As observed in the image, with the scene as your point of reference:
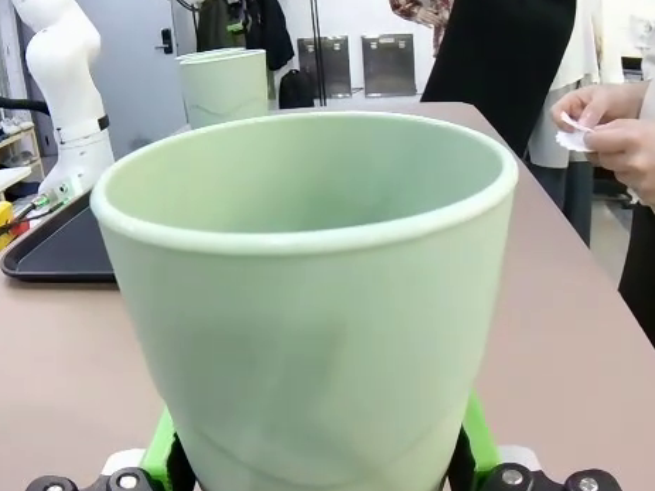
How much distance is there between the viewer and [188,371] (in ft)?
0.252

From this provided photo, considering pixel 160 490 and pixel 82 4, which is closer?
pixel 160 490

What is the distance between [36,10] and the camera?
778 millimetres

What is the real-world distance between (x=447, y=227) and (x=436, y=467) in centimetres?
5.9

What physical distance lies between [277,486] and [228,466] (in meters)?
0.010

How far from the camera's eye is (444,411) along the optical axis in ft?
0.290

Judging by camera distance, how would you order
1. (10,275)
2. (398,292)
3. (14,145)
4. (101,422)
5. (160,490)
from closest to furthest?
(398,292) → (160,490) → (101,422) → (10,275) → (14,145)

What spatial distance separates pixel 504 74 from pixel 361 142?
167.2 centimetres

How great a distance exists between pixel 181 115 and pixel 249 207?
13.937ft

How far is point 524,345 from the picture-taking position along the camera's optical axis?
297 mm

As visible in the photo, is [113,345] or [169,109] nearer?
[113,345]

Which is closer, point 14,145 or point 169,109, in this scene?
point 14,145

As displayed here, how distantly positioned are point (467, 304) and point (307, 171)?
64 mm

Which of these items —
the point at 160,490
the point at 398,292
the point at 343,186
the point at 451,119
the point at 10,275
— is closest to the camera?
the point at 398,292

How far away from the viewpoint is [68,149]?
0.901 m

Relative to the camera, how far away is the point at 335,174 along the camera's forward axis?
0.128 m

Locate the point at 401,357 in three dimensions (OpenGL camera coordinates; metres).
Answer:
(0.011, -0.016, -0.073)

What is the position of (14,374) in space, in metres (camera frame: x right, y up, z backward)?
(-0.211, -0.086, -0.295)

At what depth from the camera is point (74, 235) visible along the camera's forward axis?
503 mm

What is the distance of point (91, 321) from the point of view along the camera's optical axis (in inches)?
13.85

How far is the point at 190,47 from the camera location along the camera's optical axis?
3994 millimetres

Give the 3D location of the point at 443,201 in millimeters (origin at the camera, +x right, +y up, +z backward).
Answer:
(26, 10, -112)

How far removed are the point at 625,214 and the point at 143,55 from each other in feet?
12.235
